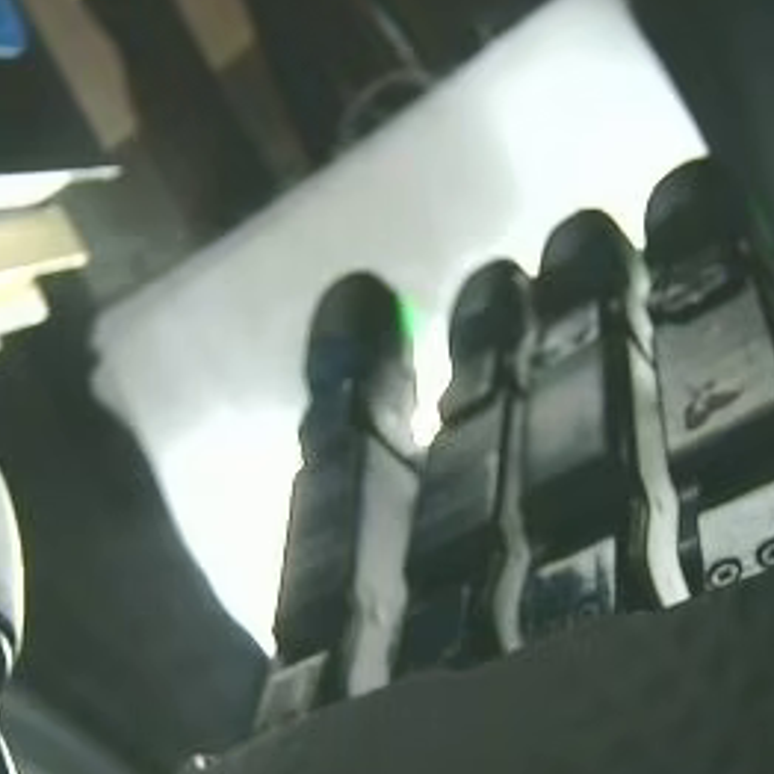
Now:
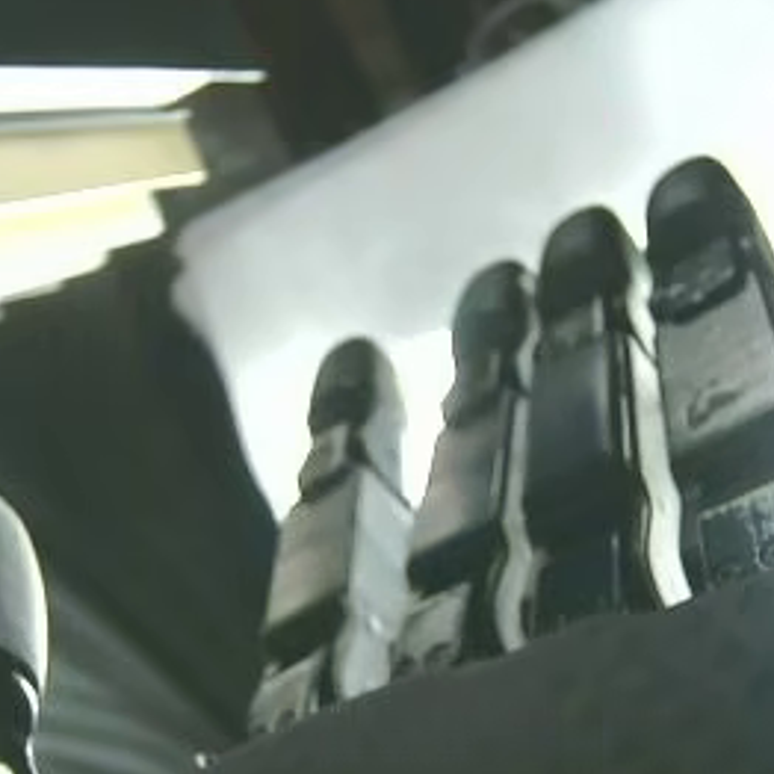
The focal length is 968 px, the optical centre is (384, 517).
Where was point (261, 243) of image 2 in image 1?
[170, 329]
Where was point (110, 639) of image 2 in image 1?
[66, 734]
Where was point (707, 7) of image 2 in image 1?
[551, 76]
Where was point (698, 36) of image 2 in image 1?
[547, 103]
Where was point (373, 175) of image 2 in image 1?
[269, 255]
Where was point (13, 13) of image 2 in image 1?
out of view
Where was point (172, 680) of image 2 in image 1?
[127, 766]
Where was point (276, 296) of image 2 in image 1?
[190, 377]
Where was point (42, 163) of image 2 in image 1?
out of view
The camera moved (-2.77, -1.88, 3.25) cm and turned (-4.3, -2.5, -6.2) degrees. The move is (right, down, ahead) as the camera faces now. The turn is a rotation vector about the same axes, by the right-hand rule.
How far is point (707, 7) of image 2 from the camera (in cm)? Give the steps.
In image 1: (551, 76)
Lens distortion: small
Corrected for the turn = (551, 76) rotated by (4.3, 2.5, 6.2) degrees = (655, 5)
Shift in x = 655 - 707 = -52 px
Pixels from centre = 655 - 384 = 271 px
Depth = (focal length * move right - pixels from centre * move ahead) / shift = (968 * (-2.77) - 271 * 3.25) / (-52) = (-2681.36 - 880.75) / (-52) = -3562.11 / (-52) = 68.5 cm
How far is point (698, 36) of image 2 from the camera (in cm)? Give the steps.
In image 1: (547, 103)
Lens distortion: small
Corrected for the turn = (547, 103) rotated by (4.3, 2.5, 6.2) degrees = (647, 33)
Shift in x = 647 - 698 = -51 px
Pixels from centre = 647 - 384 = 263 px
Depth = (focal length * move right - pixels from centre * move ahead) / shift = (968 * (-2.77) - 263 * 3.25) / (-51) = (-2681.36 - 854.75) / (-51) = -3536.11 / (-51) = 69.3 cm
